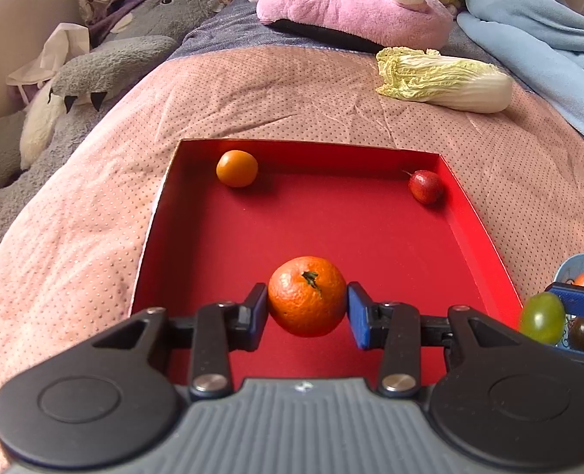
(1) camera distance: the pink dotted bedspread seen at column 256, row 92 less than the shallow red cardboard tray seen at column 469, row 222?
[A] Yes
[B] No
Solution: B
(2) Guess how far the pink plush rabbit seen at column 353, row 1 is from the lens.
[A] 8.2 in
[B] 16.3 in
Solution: B
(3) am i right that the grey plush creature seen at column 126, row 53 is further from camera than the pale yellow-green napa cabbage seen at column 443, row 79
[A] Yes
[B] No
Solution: A
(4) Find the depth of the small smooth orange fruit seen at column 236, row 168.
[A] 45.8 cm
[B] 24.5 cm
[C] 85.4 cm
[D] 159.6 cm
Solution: B
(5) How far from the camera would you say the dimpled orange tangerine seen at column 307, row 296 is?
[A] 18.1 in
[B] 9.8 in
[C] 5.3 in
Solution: C
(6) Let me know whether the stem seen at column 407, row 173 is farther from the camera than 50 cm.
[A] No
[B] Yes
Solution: A
